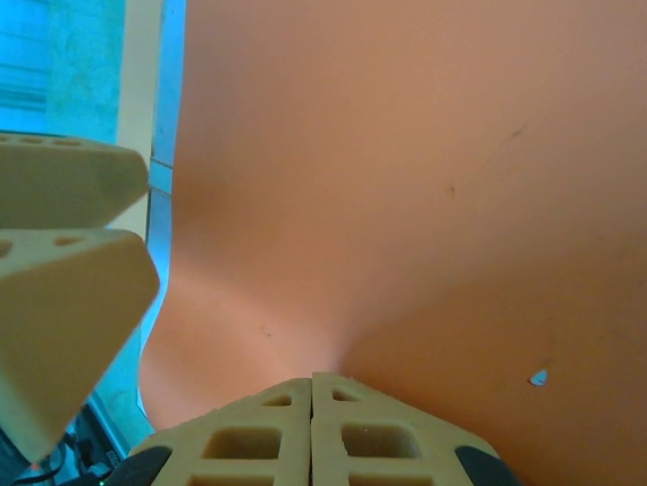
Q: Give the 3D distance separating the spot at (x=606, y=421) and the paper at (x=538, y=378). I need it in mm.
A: It comes to 9 mm.
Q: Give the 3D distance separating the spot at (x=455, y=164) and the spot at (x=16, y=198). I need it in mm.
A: It comes to 157 mm.
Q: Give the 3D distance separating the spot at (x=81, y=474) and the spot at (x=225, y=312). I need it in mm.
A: It comes to 391 mm.
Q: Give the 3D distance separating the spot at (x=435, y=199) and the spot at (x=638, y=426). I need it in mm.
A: It comes to 40 mm.
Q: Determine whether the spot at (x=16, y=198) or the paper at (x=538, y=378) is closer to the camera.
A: The paper at (x=538, y=378) is closer to the camera.
